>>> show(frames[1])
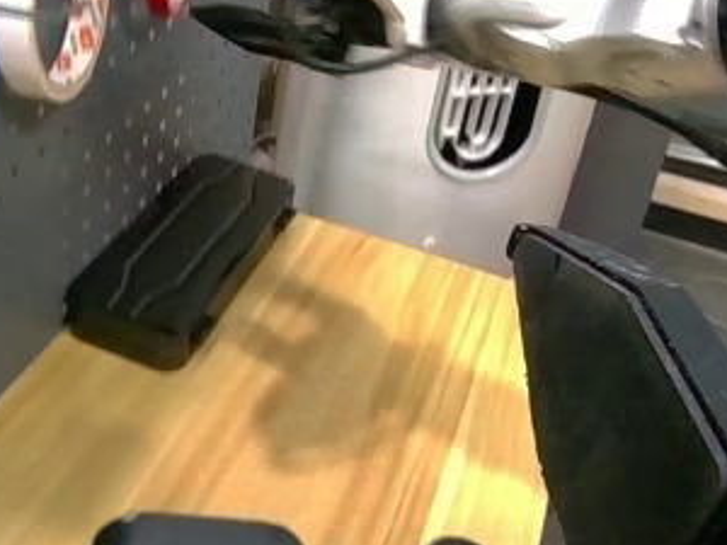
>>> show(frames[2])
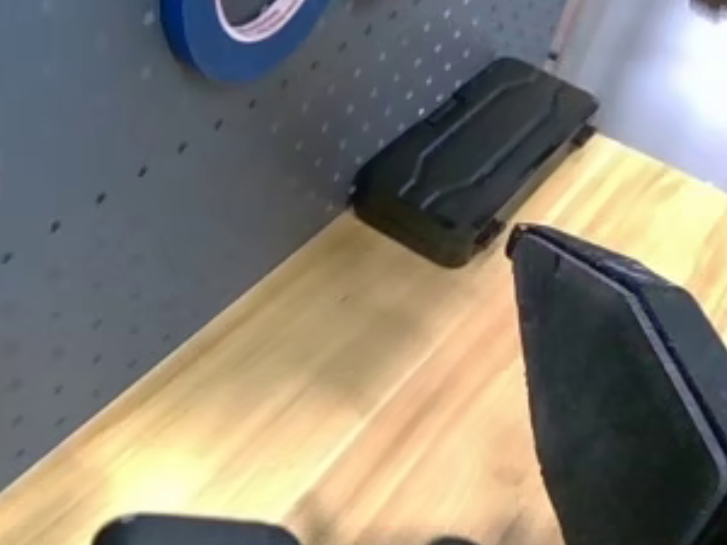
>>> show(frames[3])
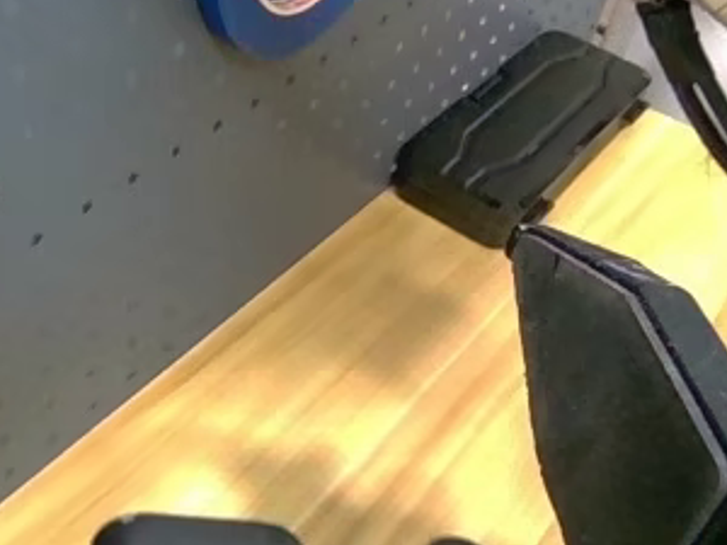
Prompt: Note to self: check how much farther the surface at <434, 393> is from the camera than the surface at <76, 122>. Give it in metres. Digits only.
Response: 0.169

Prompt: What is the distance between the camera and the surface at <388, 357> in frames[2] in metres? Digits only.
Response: 0.505

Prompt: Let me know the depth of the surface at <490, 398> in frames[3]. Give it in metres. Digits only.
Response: 0.470

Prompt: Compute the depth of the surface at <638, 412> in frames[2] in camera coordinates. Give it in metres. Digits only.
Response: 0.098

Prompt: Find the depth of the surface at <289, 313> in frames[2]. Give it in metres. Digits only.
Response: 0.518

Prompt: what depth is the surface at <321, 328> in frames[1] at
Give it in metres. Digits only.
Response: 0.606

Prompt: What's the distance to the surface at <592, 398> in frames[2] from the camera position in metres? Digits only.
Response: 0.106

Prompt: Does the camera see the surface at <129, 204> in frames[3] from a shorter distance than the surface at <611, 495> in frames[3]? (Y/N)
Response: N.

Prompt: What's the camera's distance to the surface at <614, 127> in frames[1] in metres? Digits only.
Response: 1.008

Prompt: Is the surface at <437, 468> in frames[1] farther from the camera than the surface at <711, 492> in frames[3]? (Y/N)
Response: Y.

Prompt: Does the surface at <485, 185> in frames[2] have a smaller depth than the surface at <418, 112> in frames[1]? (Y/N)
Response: Y.

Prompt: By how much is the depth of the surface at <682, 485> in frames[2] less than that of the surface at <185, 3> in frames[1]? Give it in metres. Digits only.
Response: 0.456

